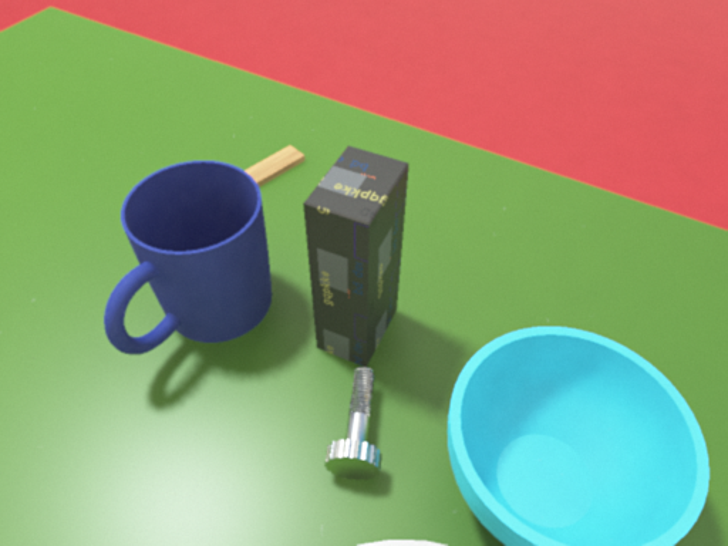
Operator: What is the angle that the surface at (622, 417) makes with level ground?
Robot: 63°
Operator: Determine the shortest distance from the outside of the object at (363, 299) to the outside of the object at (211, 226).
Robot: 1.5 inches
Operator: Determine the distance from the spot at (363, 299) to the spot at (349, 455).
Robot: 3.1 inches
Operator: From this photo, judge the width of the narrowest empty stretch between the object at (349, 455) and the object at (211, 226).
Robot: 2.9 inches
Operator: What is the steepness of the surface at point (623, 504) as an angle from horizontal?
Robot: 49°
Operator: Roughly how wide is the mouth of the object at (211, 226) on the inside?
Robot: 2.8 inches
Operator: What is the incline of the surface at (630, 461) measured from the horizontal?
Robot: 53°
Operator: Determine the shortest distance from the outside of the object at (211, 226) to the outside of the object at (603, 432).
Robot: 5.2 inches
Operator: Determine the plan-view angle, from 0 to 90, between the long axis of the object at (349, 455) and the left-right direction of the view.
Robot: 83°
